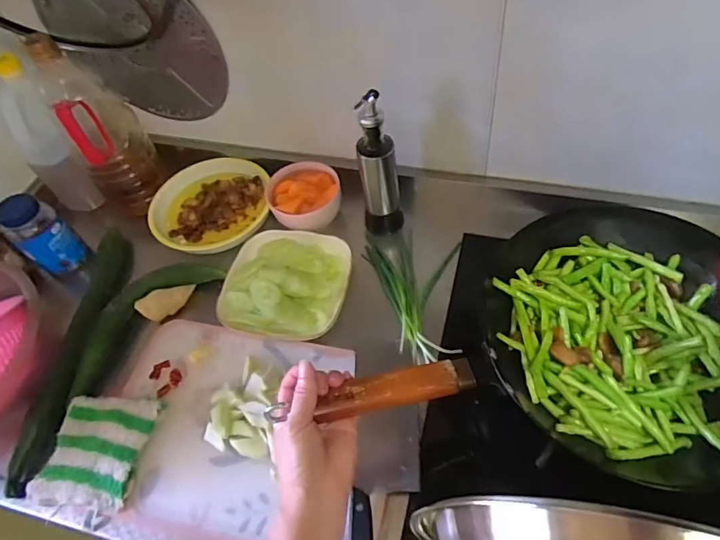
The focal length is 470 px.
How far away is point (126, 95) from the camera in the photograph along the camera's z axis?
789mm

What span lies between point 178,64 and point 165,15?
0.085 meters

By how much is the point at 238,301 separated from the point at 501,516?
1.478ft

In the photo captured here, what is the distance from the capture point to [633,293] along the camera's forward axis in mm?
537

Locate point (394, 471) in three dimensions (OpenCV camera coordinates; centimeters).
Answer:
(4.1, 23.3, 55.5)

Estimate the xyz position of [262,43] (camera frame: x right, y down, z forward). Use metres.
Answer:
(-0.135, -0.318, 0.665)

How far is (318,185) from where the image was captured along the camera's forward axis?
749 millimetres

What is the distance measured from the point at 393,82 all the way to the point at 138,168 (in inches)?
17.18

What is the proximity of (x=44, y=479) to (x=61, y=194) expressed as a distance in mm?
458

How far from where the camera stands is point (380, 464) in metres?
0.551

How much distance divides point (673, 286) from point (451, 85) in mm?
382

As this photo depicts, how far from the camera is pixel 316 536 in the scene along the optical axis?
1.166 ft

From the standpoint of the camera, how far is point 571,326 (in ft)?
1.674

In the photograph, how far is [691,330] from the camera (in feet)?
1.616

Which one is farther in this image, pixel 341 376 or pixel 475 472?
pixel 475 472

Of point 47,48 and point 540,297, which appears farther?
point 47,48

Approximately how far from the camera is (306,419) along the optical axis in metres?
0.390

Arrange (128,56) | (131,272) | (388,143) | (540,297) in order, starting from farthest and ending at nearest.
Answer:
(131,272) > (128,56) > (388,143) > (540,297)

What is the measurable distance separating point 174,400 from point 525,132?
0.593 m

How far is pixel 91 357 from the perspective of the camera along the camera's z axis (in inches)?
26.87

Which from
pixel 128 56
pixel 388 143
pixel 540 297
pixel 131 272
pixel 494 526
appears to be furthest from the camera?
pixel 131 272

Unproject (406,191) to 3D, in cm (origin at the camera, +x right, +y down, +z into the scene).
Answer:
(8.1, -13.5, 80.5)

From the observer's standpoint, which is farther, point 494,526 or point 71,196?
point 71,196
